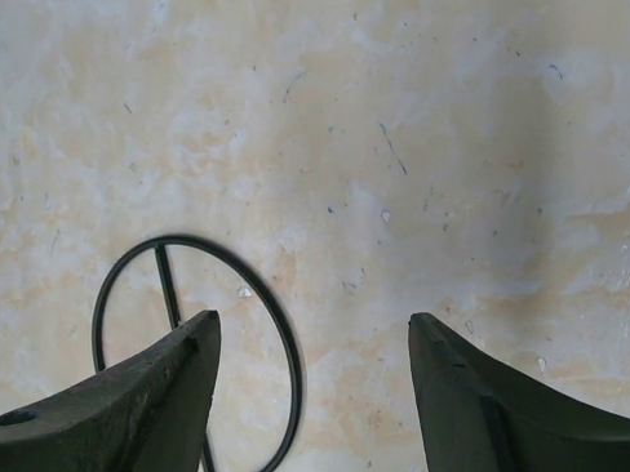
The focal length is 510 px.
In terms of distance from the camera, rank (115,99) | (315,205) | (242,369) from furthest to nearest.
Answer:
(115,99), (242,369), (315,205)

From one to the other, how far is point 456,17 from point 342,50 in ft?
0.157

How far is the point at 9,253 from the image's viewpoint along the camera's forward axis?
0.341 meters

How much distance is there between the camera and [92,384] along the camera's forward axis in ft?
0.301

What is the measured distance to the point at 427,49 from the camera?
198 mm

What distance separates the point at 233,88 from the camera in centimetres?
24.3

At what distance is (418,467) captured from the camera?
0.713ft

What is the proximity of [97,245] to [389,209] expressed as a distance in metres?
0.182

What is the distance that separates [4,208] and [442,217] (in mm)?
290

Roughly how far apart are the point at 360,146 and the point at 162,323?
5.93 inches

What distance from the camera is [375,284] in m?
0.219

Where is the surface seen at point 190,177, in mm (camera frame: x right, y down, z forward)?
(-63, -30, 261)

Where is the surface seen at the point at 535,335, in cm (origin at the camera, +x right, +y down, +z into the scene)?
(8.4, 3.8, 19.0)

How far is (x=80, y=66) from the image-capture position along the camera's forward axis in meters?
0.290

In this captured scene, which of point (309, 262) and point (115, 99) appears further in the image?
point (115, 99)

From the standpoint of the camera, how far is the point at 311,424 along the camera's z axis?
9.51 inches

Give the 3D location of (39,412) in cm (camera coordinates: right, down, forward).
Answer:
(-4.3, 2.7, 7.8)

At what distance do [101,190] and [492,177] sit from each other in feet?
0.706

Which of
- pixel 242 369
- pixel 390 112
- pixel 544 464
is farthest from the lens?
pixel 242 369

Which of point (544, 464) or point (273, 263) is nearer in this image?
point (544, 464)

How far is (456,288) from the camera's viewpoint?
202mm

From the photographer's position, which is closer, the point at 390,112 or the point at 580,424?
the point at 580,424

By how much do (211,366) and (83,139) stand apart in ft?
0.691
